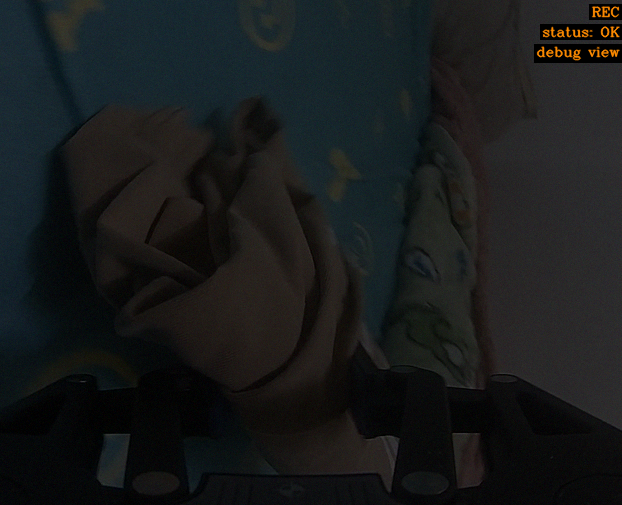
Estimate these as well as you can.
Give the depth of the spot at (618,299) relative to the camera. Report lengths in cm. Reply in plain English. Measured from the camera, the spot at (618,299) is 97.1 cm away.
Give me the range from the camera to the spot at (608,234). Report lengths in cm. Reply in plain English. The spot at (608,234) is at a depth of 111.9 cm.
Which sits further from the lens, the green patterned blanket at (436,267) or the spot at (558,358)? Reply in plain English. Of the spot at (558,358) and the green patterned blanket at (436,267), the one with the larger depth is the spot at (558,358).
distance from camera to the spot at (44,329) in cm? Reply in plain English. By my estimate, the spot at (44,329) is 15.2 cm from the camera.
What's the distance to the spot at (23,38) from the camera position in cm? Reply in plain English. The spot at (23,38) sits 13.4 cm from the camera.
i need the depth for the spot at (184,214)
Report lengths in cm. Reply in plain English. The estimated depth of the spot at (184,214) from the camera is 13.5 cm.
